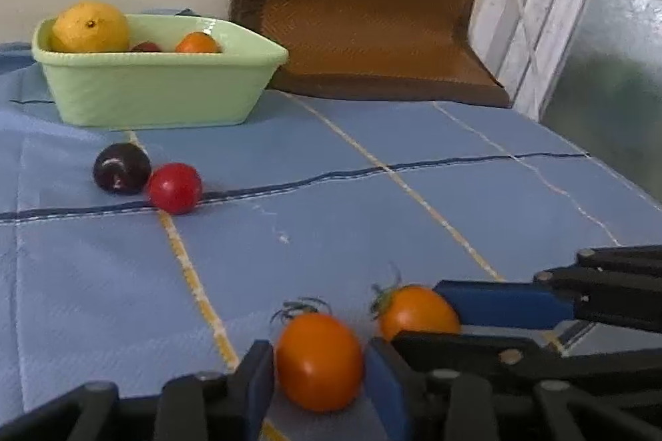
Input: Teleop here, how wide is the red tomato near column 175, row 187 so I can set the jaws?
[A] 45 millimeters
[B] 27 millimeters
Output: B
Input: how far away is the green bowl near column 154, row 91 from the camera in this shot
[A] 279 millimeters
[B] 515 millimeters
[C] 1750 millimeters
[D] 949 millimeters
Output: A
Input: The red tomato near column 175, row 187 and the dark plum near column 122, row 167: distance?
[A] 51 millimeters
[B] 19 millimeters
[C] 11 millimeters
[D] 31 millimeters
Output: D
